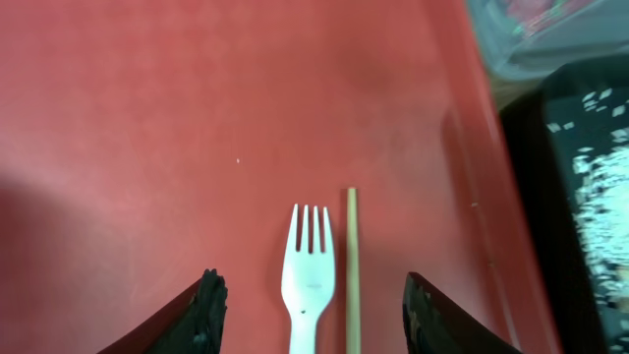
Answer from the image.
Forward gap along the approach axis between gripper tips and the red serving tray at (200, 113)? 88 mm
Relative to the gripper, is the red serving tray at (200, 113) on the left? yes
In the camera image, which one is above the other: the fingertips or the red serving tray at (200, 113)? the red serving tray at (200, 113)
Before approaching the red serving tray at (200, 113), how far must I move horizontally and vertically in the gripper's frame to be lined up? left: 58 mm and up: 30 mm
